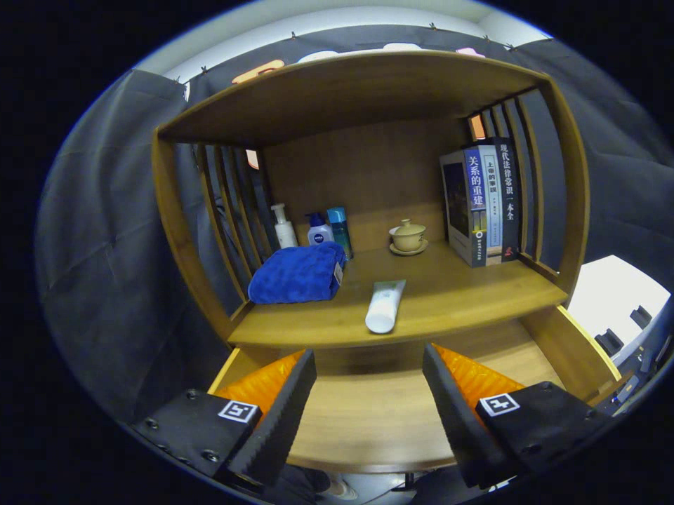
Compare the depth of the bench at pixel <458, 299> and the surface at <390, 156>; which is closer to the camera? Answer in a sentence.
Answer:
Checking the bench at pixel <458, 299> against the surface at <390, 156>, the one with less depth is the bench at pixel <458, 299>.
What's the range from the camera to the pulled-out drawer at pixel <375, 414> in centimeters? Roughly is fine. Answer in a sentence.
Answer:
In camera coordinates, the pulled-out drawer at pixel <375, 414> has a depth of 26 centimetres.
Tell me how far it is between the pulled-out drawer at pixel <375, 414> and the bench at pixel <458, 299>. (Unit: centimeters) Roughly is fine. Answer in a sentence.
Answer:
The Euclidean distance from the pulled-out drawer at pixel <375, 414> to the bench at pixel <458, 299> measures 25 centimetres.
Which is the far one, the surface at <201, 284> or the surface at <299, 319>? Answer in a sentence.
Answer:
Comparing the surface at <299, 319> and the surface at <201, 284>, the more distant object is the surface at <299, 319>.
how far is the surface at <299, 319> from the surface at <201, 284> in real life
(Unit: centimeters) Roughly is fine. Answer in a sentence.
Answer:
The surface at <299, 319> lies at a distance from the surface at <201, 284> of about 17 centimetres.
